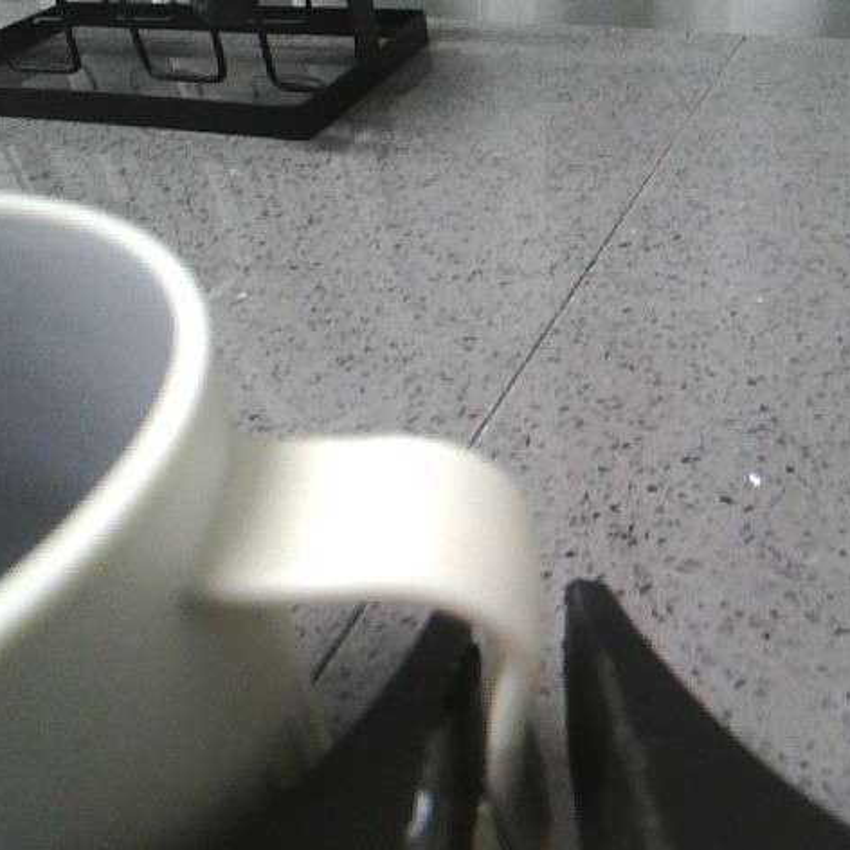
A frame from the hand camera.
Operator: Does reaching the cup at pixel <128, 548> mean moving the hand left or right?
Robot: Left.
